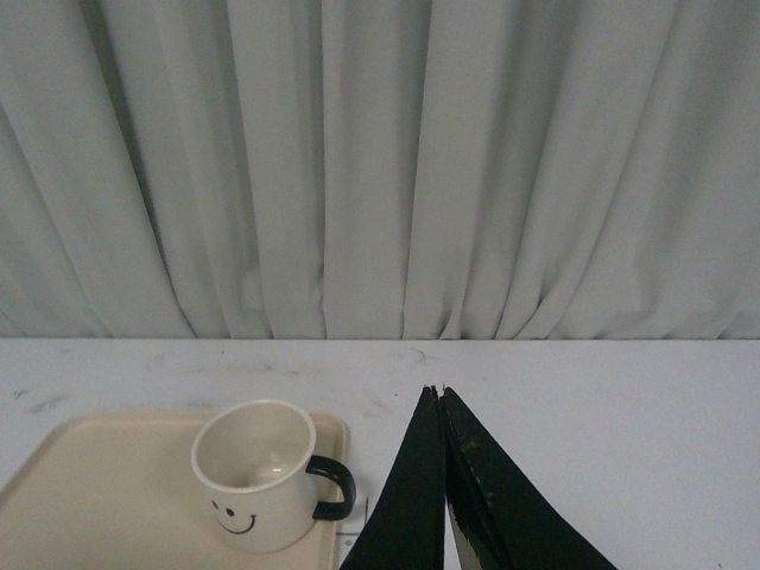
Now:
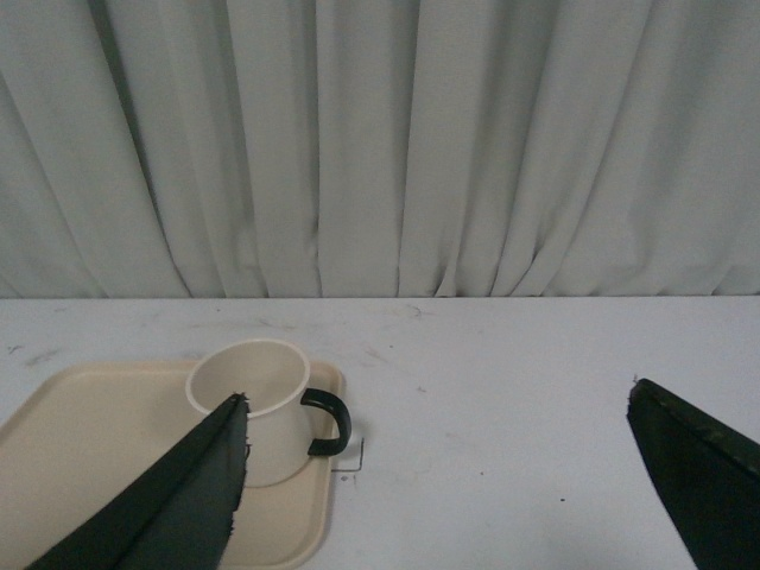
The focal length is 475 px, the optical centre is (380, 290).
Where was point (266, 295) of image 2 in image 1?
[271, 336]
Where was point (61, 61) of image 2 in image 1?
[69, 117]
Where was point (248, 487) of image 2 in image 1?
[254, 553]
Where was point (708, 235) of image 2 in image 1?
[714, 283]
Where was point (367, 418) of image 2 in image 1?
[371, 475]
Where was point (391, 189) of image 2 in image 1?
[396, 238]
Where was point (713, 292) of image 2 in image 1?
[718, 336]
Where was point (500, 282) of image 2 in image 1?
[505, 325]
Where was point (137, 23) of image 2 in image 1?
[144, 80]
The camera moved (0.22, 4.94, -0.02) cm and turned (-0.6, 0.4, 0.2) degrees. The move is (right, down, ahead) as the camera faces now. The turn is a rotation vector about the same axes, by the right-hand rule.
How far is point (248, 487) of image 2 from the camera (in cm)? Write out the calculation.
Match in image 1: (254, 553)
Lens distortion: small
With the camera's turn undone = (254, 553) rotated by (0.6, -0.4, -0.2) degrees = (252, 547)
Disparity in y = 547 - 487 = 60 px
Pixels from centre = 547 - 290 = 257 px
Depth = (focal length * move down - pixels from centre * move ahead) / disparity = (475 * 4.94 - 257 * (-0.02)) / 60 = (2346.5 - (-5.14)) / 60 = 2351.64 / 60 = 39.2 cm
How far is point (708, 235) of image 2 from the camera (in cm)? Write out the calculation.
Match in image 1: (714, 283)
Lens distortion: small
With the camera's turn undone = (714, 283) rotated by (0.6, -0.4, -0.2) degrees = (709, 277)
Disparity in y = 277 - 235 = 42 px
Pixels from centre = 277 - 290 = -13 px
Depth = (focal length * move down - pixels from centre * move ahead) / disparity = (475 * 4.94 - (-13) * (-0.02)) / 42 = (2346.5 - 0.26) / 42 = 2346.24 / 42 = 55.9 cm
